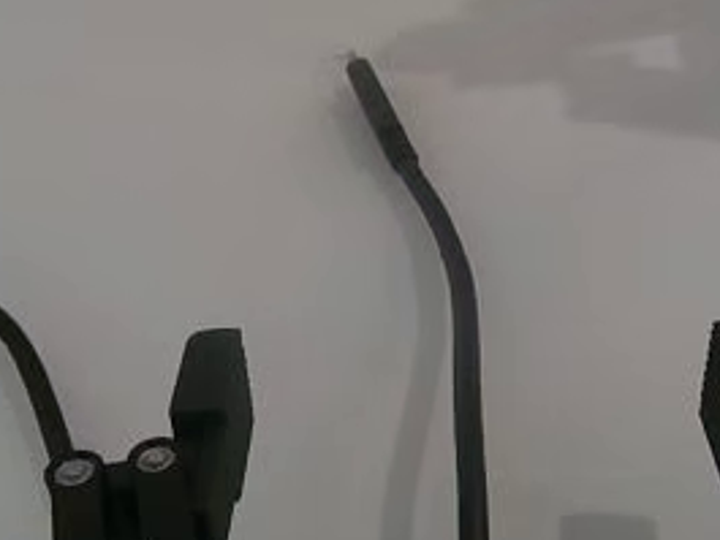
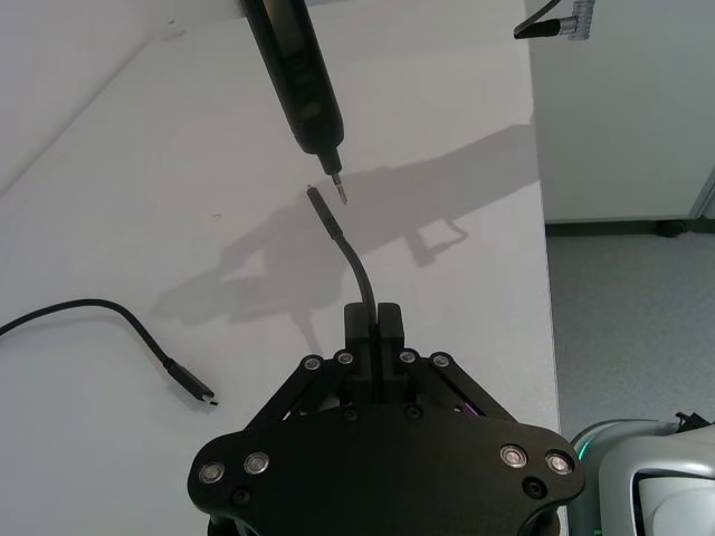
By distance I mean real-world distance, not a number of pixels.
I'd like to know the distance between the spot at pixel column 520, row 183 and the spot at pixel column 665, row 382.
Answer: 921 mm
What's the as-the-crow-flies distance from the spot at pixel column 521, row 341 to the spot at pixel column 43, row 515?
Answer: 303 mm
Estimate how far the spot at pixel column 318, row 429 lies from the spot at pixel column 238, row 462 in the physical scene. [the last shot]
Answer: 21 mm
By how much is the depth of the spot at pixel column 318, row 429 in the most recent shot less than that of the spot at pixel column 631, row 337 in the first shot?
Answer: 127 mm
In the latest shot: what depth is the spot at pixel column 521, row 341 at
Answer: 248 mm
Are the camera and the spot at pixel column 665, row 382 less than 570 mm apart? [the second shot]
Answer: no
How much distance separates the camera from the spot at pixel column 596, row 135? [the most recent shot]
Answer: 1033 mm
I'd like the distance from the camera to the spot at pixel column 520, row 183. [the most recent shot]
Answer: 328 mm
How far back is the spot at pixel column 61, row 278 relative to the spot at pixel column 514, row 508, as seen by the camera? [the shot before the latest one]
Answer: 84 mm
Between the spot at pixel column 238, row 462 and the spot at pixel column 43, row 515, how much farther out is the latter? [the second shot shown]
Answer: 155 mm
